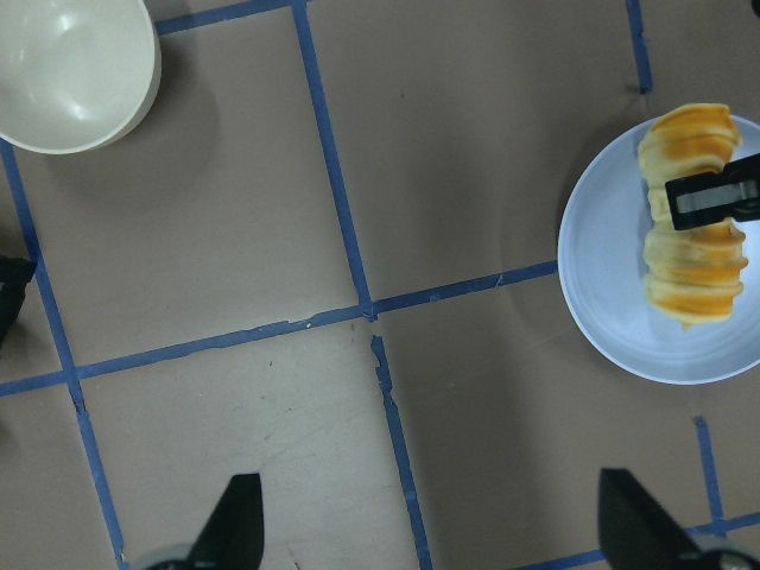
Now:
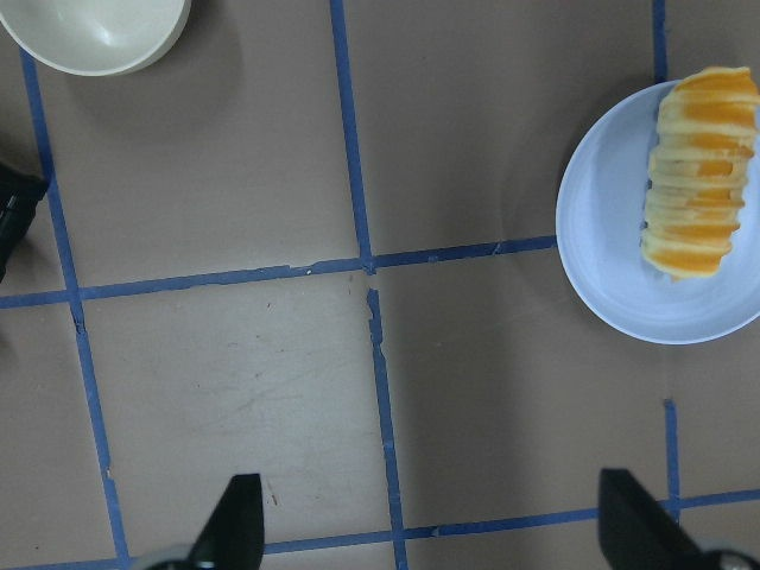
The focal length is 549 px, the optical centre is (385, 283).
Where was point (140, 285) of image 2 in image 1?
[138, 358]
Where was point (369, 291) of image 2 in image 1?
[373, 338]
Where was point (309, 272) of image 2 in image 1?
[309, 325]
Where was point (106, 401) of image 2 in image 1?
[113, 482]
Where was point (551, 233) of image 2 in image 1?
[552, 260]
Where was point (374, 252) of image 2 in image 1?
[373, 297]
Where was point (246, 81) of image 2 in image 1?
[225, 140]
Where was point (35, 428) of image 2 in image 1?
[43, 516]
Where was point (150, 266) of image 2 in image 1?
[146, 337]
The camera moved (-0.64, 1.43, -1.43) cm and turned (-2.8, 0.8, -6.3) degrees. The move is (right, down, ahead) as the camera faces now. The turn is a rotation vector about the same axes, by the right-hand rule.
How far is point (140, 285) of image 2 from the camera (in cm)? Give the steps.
In image 1: (138, 358)
Lens distortion: small
Without the rotation = (138, 358) rotated by (2.8, -0.8, 6.3) degrees = (125, 303)
Parallax in y = 303 − 285 = 18 px
Pixels from centre = 303 − 283 = 20 px
Depth = (focal length × move down − pixels from centre × move ahead) / parallax = (549 × 1.43 − 20 × (-1.43)) / 18 = (785.07 − (-28.6)) / 18 = 813.67 / 18 = 45.2 cm
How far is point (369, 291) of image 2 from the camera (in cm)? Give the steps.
In image 1: (373, 338)
Lens distortion: small
Without the rotation = (373, 338) rotated by (2.8, -0.8, 6.3) degrees = (361, 309)
Parallax in y = 309 − 291 = 18 px
Pixels from centre = 309 − 283 = 26 px
Depth = (focal length × move down − pixels from centre × move ahead) / parallax = (549 × 1.43 − 26 × (-1.43)) / 18 = (785.07 − (-37.18)) / 18 = 822.25 / 18 = 45.7 cm
